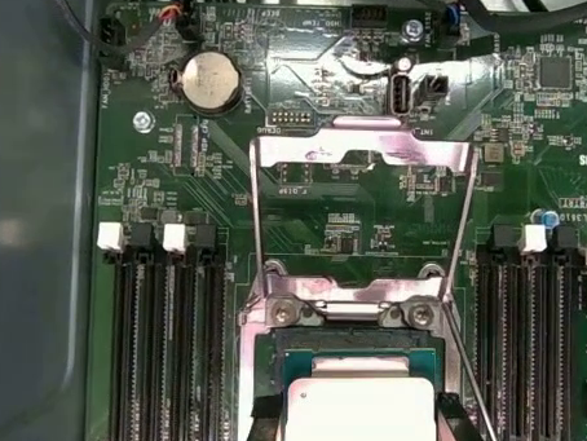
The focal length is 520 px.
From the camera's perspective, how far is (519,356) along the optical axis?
0.172 meters

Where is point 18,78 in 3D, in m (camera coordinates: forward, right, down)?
(0.141, -0.074, -0.038)

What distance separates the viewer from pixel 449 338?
17.4 centimetres

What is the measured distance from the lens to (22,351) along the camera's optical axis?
0.486 ft

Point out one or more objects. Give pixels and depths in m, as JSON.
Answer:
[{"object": "green motherboard", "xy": [538, 145], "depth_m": 0.176}]

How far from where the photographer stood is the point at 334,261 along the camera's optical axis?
0.179 meters

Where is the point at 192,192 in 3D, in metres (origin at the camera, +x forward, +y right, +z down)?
(0.182, -0.035, -0.010)

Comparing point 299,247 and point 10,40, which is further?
point 299,247

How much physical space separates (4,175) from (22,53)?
0.034 metres

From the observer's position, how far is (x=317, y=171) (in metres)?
0.180

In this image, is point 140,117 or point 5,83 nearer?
point 5,83

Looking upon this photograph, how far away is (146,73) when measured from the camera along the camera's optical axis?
0.602 feet

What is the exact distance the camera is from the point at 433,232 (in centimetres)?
17.7

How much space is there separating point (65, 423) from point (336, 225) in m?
0.110

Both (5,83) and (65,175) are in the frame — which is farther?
(65,175)

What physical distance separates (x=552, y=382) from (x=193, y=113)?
0.155 metres

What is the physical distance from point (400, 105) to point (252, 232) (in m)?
0.067

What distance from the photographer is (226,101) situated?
175mm
